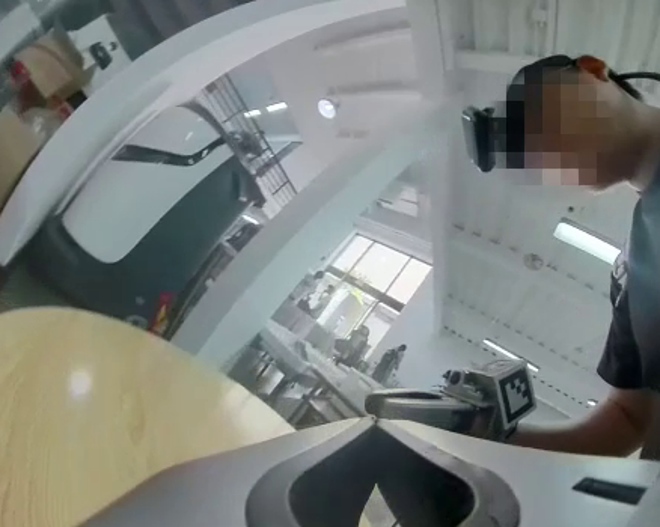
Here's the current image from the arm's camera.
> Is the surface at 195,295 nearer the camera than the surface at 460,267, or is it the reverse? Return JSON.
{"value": "surface at 195,295"}
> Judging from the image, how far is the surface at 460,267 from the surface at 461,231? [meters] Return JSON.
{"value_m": 0.73}
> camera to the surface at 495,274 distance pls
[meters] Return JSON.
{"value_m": 2.41}
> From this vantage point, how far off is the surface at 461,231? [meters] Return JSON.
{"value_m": 2.35}
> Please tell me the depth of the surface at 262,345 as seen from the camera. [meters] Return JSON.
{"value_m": 0.95}
